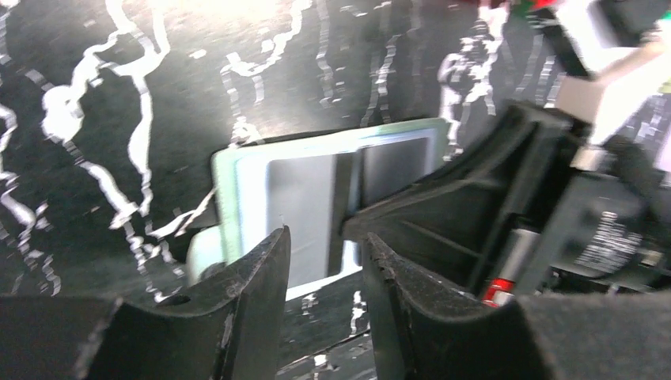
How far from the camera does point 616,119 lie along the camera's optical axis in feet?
0.475

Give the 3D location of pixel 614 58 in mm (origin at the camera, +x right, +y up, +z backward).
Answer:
(122, 58, -144)

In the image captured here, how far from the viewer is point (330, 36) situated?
0.177 meters

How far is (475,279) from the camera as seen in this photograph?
180mm

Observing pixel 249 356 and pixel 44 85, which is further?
pixel 44 85

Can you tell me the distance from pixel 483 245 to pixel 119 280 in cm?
18.3

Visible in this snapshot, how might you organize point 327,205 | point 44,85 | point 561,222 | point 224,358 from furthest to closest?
point 327,205 > point 561,222 > point 44,85 > point 224,358

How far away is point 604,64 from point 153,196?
0.689ft

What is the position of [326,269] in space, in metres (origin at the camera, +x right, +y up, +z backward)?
(-0.002, -0.050, -0.224)

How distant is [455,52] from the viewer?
0.749 feet

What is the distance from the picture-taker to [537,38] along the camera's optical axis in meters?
0.271

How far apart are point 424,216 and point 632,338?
6.41 inches

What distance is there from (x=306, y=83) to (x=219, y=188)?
0.071 metres

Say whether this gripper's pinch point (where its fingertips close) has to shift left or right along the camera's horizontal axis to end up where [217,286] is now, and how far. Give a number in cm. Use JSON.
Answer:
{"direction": "left", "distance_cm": 2.5}

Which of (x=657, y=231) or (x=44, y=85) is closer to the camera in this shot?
(x=44, y=85)

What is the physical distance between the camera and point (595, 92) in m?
0.148

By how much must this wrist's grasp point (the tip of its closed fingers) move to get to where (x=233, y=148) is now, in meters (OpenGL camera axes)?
(-0.045, 0.040, -0.021)

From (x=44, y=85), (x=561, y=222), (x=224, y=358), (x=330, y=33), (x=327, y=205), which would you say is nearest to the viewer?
(x=224, y=358)

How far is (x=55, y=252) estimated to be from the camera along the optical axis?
0.475 ft

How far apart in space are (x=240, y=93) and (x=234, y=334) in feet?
0.408

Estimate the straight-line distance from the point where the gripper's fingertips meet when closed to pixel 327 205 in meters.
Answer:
0.053

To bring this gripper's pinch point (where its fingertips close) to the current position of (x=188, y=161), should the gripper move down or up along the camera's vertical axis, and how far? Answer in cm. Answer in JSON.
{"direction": "up", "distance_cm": 3.3}

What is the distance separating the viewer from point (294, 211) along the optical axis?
0.193 meters

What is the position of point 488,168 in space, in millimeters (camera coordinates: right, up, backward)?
(77, 12, -164)

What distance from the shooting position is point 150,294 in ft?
0.571

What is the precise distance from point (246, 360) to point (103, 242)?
115mm
